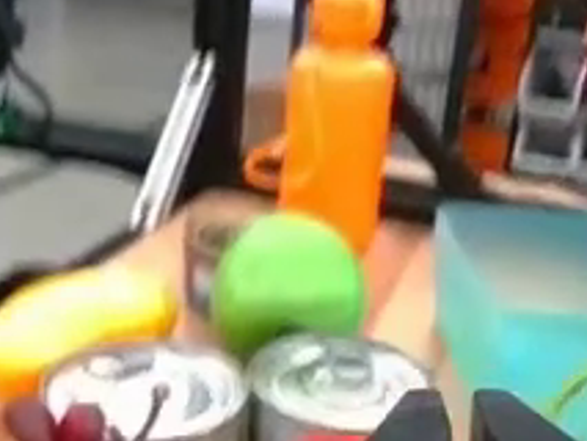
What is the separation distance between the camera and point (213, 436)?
0.355 metres

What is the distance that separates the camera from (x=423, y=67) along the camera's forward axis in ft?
8.661

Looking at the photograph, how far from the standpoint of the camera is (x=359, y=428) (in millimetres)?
363

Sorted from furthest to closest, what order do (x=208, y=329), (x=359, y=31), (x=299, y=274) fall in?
1. (x=359, y=31)
2. (x=208, y=329)
3. (x=299, y=274)

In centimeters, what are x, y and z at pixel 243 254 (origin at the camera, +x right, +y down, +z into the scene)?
(-2.4, 1.8, 44.7)

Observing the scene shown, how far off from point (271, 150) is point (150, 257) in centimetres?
20.9

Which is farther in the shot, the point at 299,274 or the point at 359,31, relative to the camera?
the point at 359,31

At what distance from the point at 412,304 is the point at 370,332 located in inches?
2.15

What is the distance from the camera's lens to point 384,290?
585 mm

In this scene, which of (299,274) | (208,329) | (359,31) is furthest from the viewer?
(359,31)

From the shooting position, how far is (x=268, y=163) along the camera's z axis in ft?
2.501

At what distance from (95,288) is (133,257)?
0.527 feet

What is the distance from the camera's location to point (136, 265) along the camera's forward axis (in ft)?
1.923

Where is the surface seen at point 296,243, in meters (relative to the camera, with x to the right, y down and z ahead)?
(0.002, 0.012, 0.448)

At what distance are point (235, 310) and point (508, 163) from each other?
2.026 metres

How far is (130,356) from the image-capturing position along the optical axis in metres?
0.401

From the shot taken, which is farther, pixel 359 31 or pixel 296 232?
pixel 359 31

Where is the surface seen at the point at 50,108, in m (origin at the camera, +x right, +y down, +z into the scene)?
(-0.215, -0.098, 0.827)

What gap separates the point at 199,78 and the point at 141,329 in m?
0.318

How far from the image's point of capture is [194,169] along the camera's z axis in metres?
0.722

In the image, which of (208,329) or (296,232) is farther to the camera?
(208,329)

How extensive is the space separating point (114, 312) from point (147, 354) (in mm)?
34

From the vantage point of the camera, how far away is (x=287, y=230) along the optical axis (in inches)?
17.90
